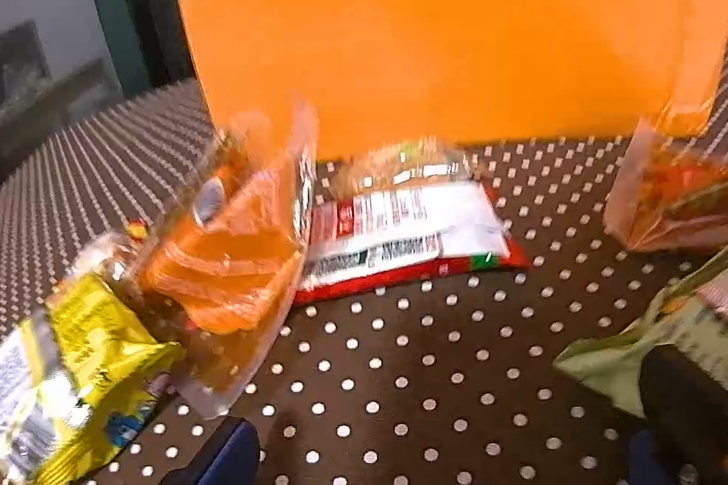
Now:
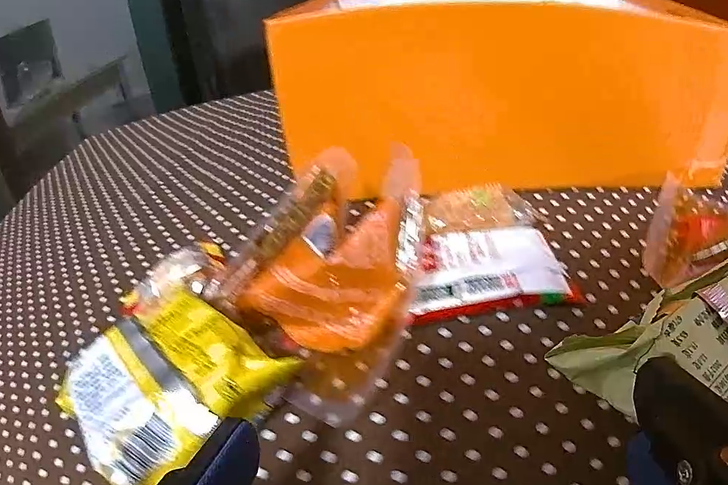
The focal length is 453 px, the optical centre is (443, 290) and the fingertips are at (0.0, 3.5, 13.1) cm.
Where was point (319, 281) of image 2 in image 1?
[202, 253]
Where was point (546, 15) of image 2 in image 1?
out of view
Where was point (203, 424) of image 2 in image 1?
[78, 415]
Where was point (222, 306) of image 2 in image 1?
[130, 289]
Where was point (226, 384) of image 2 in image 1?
[98, 372]
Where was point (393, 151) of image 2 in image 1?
[295, 104]
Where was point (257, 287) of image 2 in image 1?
[154, 265]
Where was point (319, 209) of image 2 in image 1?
[213, 173]
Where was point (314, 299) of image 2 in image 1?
[200, 274]
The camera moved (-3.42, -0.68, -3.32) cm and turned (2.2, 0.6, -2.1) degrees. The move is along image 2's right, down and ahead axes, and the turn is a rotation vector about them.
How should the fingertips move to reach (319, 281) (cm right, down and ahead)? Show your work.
In image 1: (202, 253)
Lens distortion: too large to triangulate
Estimated depth ~ 17.0 cm
Right of the camera ~ -4.8 cm
Down from the camera ~ -0.4 cm
From the fingertips = (right, down, depth) - fingertips = (-4.8, -0.4, 17.0) - (0.0, 3.5, 13.1) = (-4.8, -3.9, 3.9) cm
Is that point where the fingertips would close? no
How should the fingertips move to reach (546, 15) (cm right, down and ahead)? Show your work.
In image 1: out of view, so can't triangulate
Estimated depth ~ 19.6 cm
Right of the camera ~ 5.3 cm
Down from the camera ~ -14.1 cm
From the fingertips = (right, down, depth) - fingertips = (5.3, -14.1, 19.6) - (0.0, 3.5, 13.1) = (5.3, -17.6, 6.5) cm
Is that point where the fingertips would close? no
